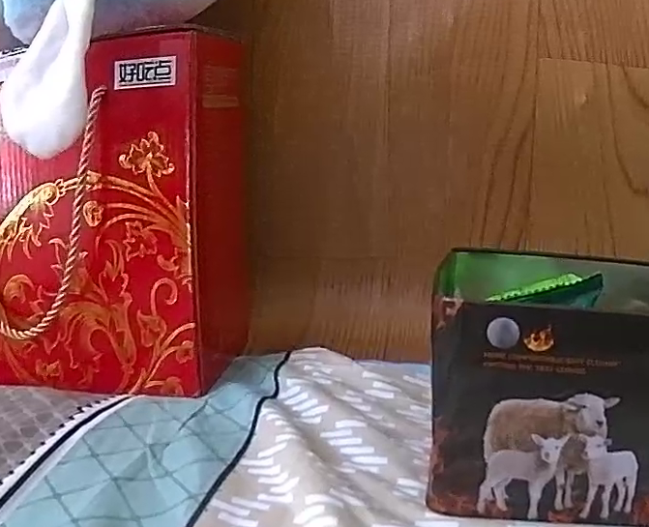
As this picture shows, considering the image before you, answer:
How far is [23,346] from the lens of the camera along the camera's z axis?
0.392m

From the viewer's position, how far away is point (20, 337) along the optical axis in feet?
1.231

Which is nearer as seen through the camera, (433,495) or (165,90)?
(433,495)

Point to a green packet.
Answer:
[546, 290]

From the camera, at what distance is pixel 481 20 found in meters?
0.413

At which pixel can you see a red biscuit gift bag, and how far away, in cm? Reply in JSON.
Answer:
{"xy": [70, 217], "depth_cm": 37.3}

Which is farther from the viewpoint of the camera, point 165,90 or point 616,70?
point 616,70

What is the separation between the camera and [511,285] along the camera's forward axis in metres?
0.353

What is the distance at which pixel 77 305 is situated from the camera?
383mm

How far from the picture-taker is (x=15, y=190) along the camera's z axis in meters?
0.374

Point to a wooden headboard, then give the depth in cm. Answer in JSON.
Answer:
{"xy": [494, 5], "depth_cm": 40.9}

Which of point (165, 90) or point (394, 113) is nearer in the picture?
point (165, 90)

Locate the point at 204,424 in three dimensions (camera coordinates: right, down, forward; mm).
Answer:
(-59, 76, 338)

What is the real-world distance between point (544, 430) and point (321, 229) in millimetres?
250

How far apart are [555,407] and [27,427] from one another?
24.4 cm

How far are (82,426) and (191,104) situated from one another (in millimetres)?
164

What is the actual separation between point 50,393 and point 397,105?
26.1 centimetres

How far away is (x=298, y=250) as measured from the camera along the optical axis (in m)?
0.469

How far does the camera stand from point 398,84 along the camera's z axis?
1.425 feet

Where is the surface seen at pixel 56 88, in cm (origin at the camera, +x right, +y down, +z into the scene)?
(-12.2, -8.4, 30.8)
